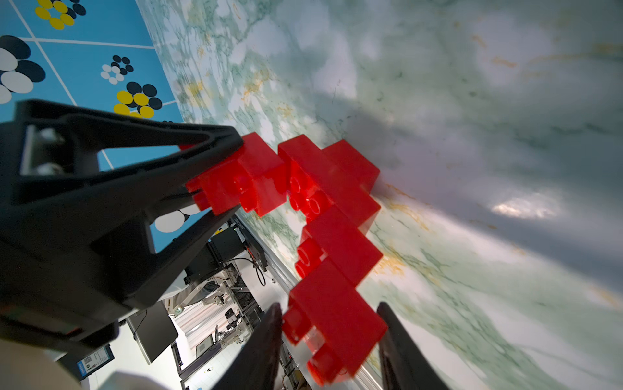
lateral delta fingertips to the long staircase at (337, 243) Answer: Approximately 0.5 cm right.
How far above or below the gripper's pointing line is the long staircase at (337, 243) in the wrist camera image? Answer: Target offset 3.0 cm up.
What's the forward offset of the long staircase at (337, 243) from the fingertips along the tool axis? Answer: 0.8 cm forward.
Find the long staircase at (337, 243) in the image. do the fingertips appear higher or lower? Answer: In the image, the fingertips appear lower than the long staircase at (337, 243).
